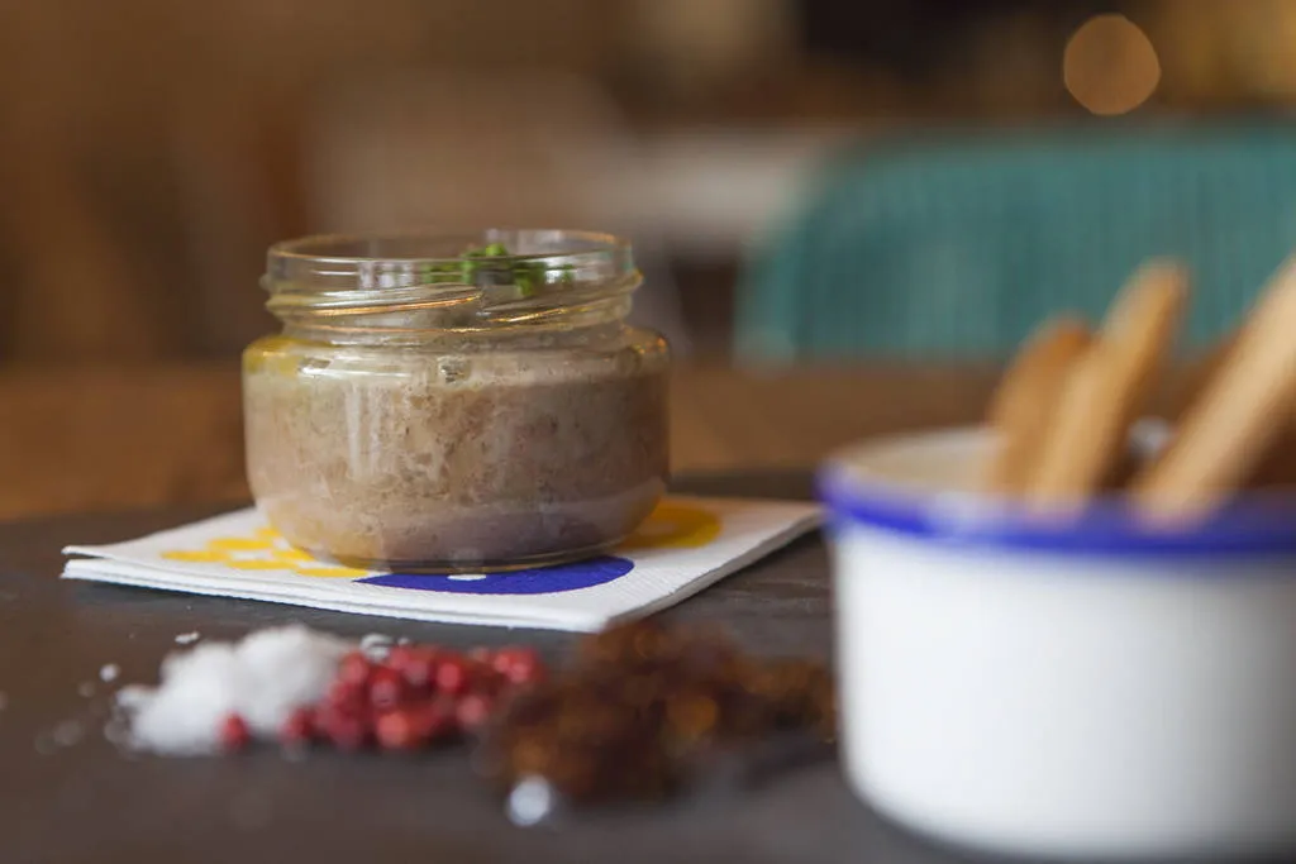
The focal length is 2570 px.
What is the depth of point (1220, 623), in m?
0.344
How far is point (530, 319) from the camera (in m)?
0.506
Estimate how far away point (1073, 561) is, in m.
0.344
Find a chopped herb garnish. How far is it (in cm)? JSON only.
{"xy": [473, 263], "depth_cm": 49.8}
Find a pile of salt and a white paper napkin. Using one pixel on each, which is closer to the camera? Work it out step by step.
Pile of salt: pixel (230, 688), depth ≈ 40.1 cm
White paper napkin: pixel (494, 601), depth ≈ 47.0 cm
Depths: 40.1 < 47.0
Answer: pile of salt
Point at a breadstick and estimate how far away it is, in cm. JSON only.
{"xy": [1109, 388], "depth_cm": 35.7}
